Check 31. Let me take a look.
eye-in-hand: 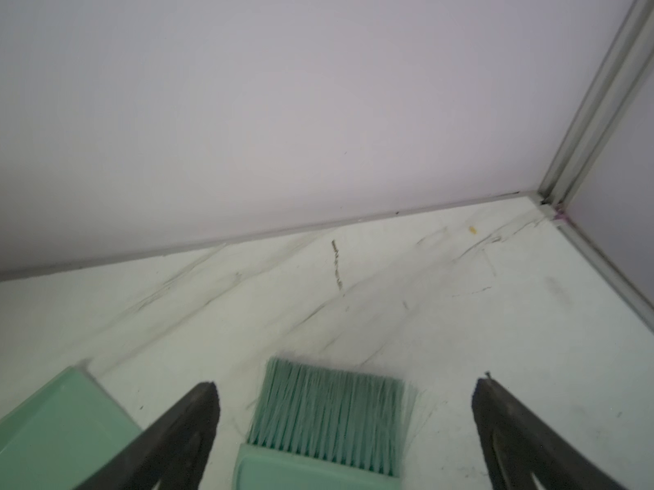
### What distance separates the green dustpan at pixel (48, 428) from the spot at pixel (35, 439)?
approximately 0.9 cm

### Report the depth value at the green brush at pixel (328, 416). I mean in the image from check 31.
approximately 22.9 cm

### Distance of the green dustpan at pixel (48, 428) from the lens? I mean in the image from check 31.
approximately 25.0 cm

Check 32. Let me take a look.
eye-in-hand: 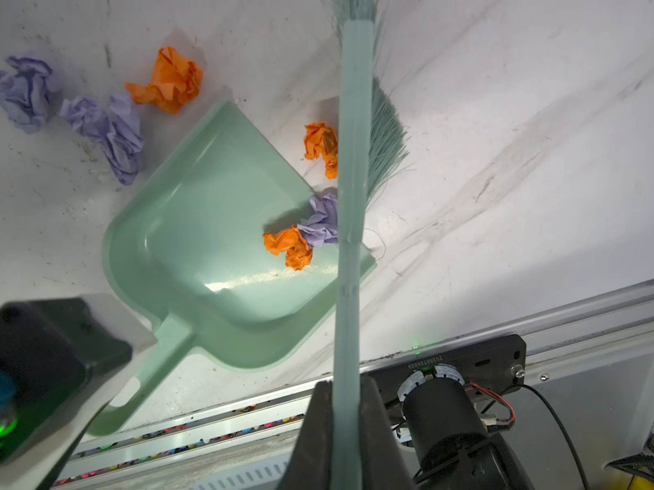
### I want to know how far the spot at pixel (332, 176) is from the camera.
approximately 18.8 cm

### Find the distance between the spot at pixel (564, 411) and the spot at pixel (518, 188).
approximately 28.8 cm

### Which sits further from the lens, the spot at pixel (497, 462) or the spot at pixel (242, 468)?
the spot at pixel (242, 468)

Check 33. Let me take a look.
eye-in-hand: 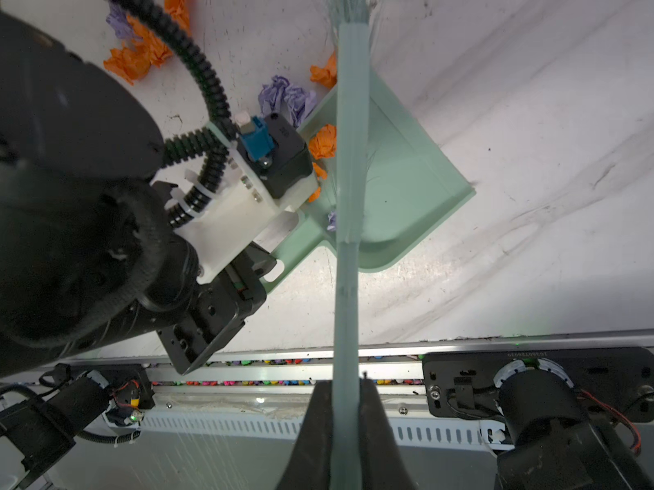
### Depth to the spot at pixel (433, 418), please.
approximately 31.3 cm

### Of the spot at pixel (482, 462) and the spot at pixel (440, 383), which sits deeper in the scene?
the spot at pixel (440, 383)

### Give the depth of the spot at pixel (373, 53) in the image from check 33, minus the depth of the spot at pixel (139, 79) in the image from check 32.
6.5 cm

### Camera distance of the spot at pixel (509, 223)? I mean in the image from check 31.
approximately 33.8 cm

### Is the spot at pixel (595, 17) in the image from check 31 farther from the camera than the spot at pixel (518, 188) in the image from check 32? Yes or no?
yes

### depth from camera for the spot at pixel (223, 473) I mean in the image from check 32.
approximately 31.8 cm

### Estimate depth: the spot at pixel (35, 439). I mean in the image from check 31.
approximately 24.5 cm

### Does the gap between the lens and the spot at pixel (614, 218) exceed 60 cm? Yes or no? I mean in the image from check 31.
no

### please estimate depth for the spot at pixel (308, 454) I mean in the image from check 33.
approximately 6.6 cm

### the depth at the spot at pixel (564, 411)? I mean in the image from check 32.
approximately 31.6 cm

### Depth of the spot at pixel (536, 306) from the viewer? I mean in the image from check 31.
approximately 26.7 cm

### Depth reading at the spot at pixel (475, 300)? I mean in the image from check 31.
approximately 27.9 cm

